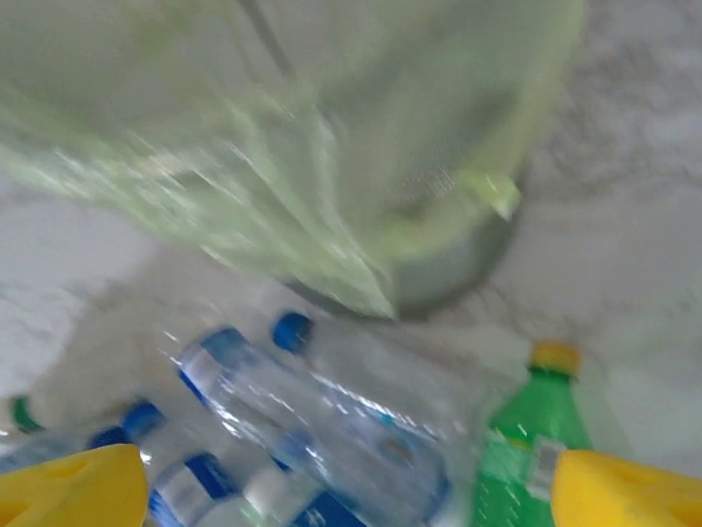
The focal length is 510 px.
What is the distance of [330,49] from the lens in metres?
0.413

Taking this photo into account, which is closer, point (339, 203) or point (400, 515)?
point (339, 203)

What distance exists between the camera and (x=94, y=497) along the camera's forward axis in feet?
0.247

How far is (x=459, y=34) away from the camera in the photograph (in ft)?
0.409

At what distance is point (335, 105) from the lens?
0.392 ft

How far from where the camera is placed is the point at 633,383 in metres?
0.338

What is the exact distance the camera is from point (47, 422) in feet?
1.372

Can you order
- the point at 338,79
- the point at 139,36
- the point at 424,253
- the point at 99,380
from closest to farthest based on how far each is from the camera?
the point at 338,79
the point at 424,253
the point at 139,36
the point at 99,380

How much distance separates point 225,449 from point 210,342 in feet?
0.307

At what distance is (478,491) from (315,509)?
0.330 ft

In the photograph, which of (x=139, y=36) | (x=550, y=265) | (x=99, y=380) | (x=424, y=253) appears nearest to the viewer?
(x=424, y=253)

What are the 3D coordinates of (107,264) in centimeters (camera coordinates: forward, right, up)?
(50.7, -24.4, -0.1)

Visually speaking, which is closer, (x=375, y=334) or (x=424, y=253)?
(x=424, y=253)

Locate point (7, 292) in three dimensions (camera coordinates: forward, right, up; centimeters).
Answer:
(53.3, -36.5, -3.1)

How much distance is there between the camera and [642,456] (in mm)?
321

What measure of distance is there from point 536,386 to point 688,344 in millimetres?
113

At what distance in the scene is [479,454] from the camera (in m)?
0.323

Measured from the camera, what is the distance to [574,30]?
0.165 metres

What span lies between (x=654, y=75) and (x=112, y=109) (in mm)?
405

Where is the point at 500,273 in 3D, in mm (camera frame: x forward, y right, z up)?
(391, 114, -8)

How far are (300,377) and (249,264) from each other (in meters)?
0.187

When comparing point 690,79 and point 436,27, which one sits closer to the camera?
point 436,27

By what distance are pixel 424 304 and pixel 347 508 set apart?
144 millimetres
